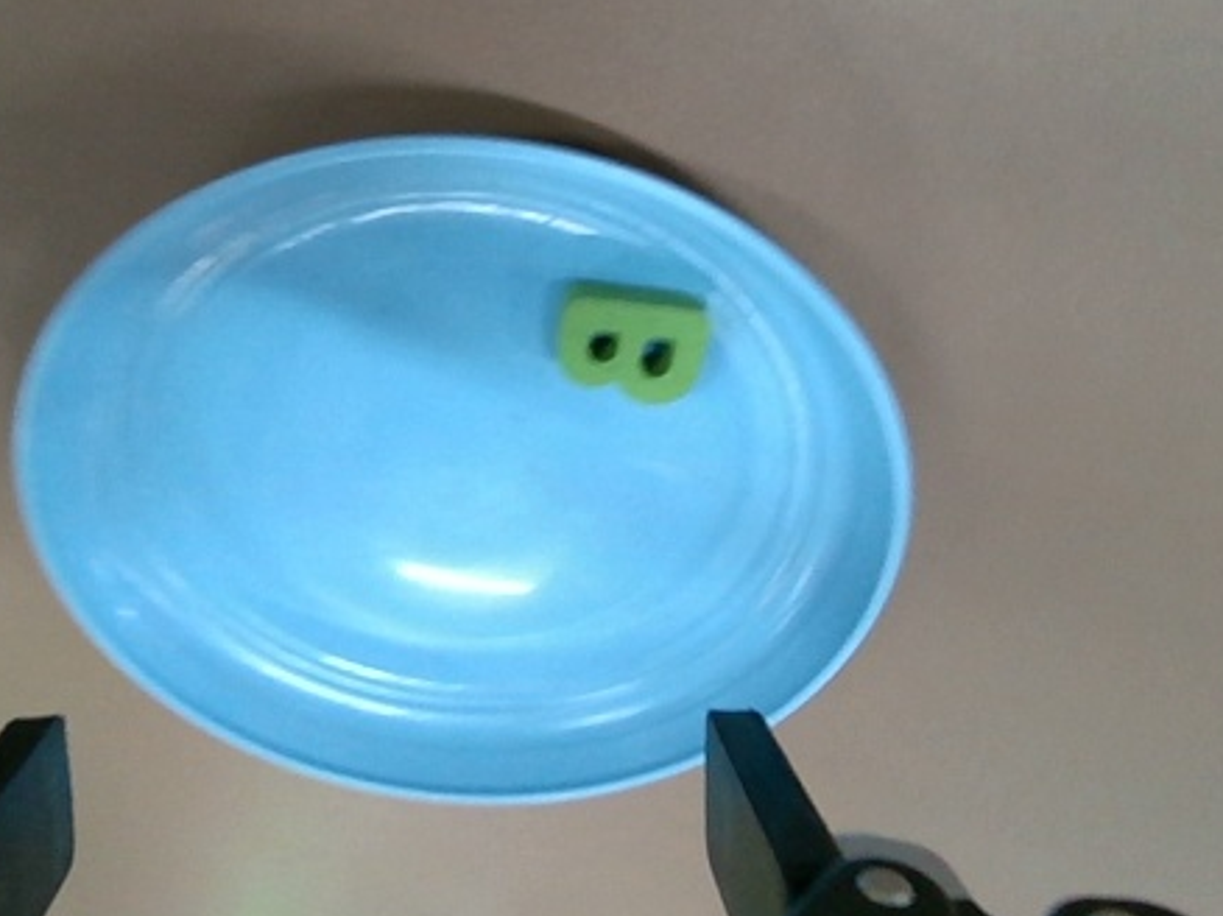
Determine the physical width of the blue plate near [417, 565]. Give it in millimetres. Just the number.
192
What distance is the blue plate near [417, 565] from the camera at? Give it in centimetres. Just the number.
27.7
